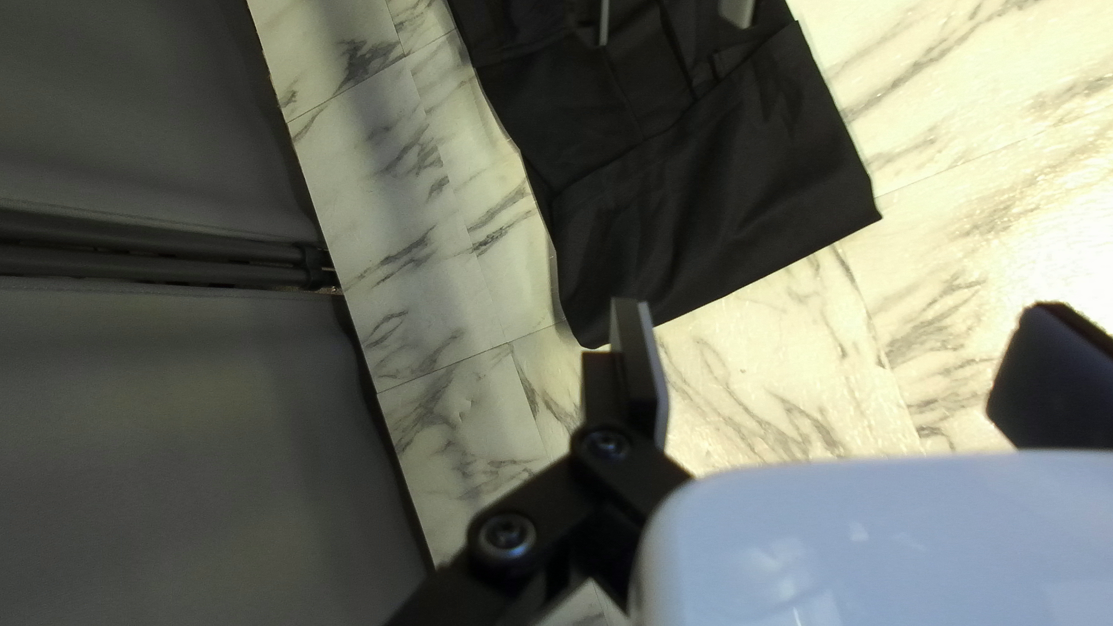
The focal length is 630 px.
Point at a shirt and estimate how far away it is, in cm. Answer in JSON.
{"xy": [719, 186], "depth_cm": 52.3}
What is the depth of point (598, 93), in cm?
56.9
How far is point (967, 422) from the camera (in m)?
0.493
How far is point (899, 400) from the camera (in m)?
0.507
